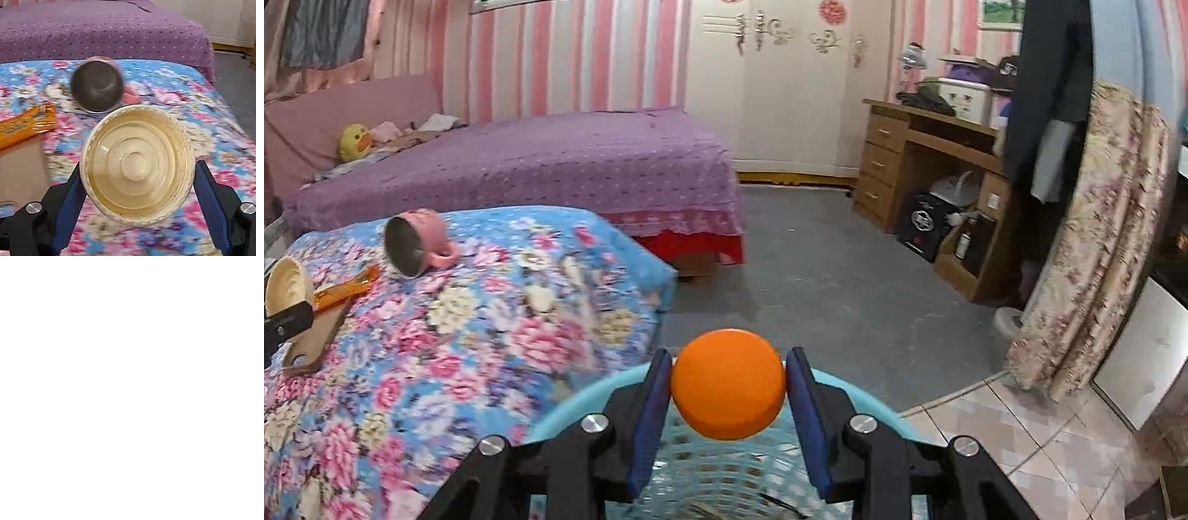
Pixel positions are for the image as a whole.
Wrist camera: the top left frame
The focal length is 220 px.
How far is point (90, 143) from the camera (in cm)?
10.1
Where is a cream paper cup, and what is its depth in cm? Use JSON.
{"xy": [138, 163], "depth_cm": 11.0}
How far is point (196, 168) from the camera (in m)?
0.104
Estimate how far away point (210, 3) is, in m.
2.229
